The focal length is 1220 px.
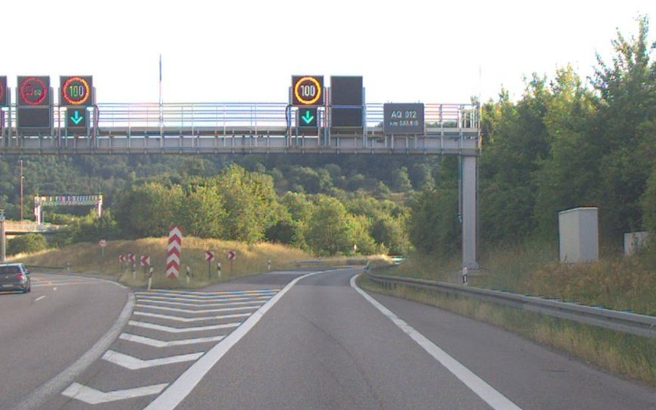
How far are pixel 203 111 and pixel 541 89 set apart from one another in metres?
18.3

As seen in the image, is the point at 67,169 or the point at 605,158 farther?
the point at 67,169

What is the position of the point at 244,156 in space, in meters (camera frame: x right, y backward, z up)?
(-3.60, -52.83, 1.99)

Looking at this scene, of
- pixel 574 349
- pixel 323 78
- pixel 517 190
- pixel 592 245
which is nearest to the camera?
pixel 574 349

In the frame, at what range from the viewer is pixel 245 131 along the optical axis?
52511 millimetres

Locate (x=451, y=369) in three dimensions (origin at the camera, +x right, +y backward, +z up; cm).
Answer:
(180, -1765, -229)

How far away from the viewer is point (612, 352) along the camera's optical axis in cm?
1800

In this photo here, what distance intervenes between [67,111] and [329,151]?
1129cm

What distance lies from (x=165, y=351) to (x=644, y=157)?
21561 mm

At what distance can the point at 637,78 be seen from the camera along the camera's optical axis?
44061 mm

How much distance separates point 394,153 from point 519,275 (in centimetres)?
1077

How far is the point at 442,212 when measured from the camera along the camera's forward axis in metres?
79.4

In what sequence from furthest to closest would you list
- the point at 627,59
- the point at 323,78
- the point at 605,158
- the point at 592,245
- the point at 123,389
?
the point at 323,78 → the point at 627,59 → the point at 605,158 → the point at 592,245 → the point at 123,389

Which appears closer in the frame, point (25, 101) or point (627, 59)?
point (627, 59)

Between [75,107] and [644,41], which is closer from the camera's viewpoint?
[644,41]

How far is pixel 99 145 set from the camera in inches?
2065

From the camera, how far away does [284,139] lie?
2070 inches

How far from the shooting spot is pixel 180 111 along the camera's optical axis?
175 ft

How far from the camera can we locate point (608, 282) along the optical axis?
105 ft

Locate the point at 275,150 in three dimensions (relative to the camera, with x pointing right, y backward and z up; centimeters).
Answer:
(-226, -5254, 223)

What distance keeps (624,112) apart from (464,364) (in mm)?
26252

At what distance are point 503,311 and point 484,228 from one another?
32630mm

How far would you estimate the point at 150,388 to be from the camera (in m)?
14.6
